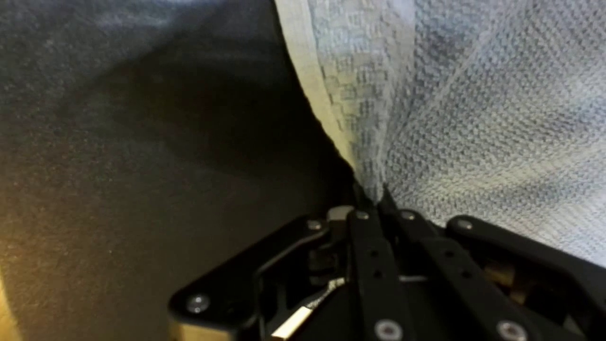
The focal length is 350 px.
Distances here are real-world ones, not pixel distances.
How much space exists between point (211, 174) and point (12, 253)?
97 millimetres

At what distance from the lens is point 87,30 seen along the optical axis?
13.8 cm

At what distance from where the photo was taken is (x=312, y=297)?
120 mm

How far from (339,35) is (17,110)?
13.5cm

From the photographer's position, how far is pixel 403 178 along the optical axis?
188 millimetres

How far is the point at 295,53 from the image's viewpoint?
0.485 feet

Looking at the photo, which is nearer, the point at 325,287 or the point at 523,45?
the point at 325,287

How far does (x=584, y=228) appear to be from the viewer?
8.68 inches

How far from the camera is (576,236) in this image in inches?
8.72

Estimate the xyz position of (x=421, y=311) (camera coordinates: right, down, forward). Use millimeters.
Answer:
(28, 34, 85)

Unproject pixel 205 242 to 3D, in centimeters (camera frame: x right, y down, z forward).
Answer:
(-5.2, 3.7, 18.0)

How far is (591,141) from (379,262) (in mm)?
181

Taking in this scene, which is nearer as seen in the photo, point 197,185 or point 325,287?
point 325,287

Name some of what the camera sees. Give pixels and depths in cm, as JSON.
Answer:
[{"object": "towel", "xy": [474, 119], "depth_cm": 18.3}]

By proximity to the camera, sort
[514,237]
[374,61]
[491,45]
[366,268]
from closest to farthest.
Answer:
[366,268], [514,237], [374,61], [491,45]

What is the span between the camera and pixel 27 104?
142mm

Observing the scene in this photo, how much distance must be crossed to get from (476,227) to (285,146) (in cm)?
9.3

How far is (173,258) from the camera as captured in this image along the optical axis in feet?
0.59
